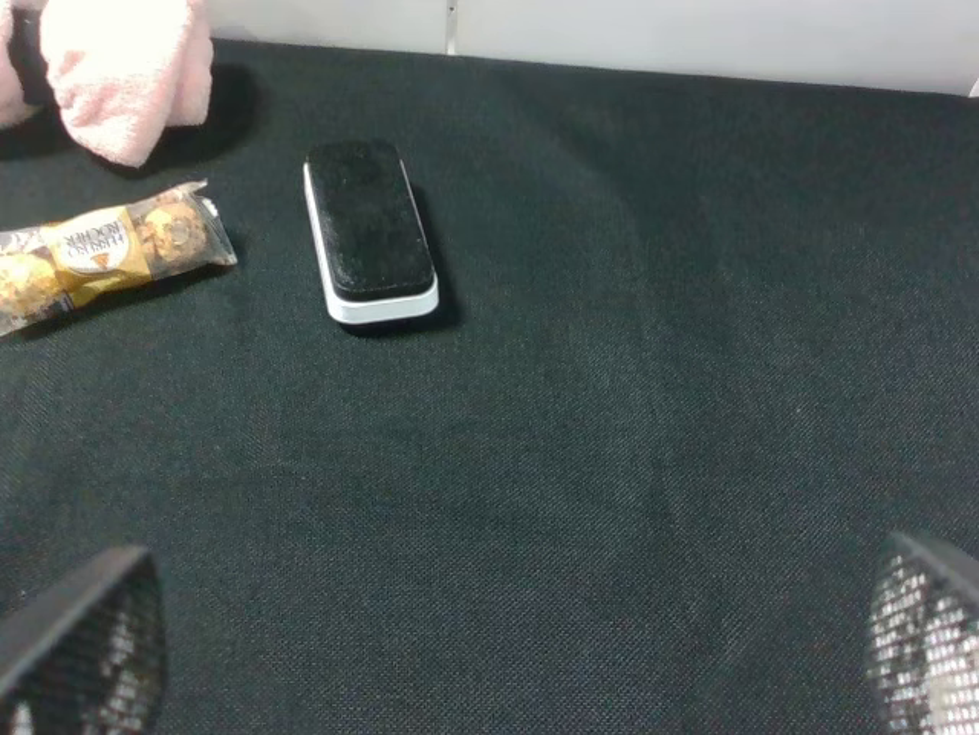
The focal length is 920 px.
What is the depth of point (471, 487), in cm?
43.2
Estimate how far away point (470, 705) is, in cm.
36.9
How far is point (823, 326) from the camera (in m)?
0.514
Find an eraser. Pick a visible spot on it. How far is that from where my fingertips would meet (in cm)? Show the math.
Where the fingertips would meet: at (522, 611), depth ≈ 12.0 cm
Eraser: at (369, 230), depth ≈ 50.2 cm
Ahead = object depth - fingertip depth = 50.2 - 12.0 = 38.2 cm
Right of the fingertips ≈ -6.8 cm
Down from the fingertips ≈ -10.9 cm
Straight-line distance = sqrt(ahead^2 + right^2 + down^2) = sqrt(38.2^2 + (-6.8)^2 + (-10.9)^2) = 40.3 cm
